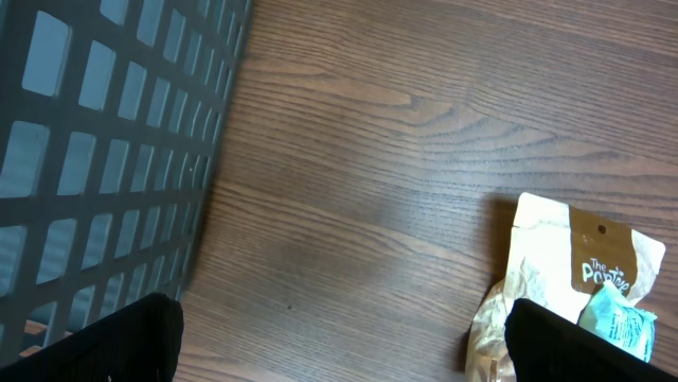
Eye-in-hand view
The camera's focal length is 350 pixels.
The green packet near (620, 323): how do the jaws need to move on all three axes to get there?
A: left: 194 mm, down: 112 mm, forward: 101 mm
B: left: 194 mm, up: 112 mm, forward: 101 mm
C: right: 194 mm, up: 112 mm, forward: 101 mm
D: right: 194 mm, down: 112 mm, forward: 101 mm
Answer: D
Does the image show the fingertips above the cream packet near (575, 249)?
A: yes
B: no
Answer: B
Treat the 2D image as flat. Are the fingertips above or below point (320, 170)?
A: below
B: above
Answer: A
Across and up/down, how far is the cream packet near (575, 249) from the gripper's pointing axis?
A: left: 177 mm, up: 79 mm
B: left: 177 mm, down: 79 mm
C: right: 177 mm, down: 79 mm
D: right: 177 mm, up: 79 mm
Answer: C
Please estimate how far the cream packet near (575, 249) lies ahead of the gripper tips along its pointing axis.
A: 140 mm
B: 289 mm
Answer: A
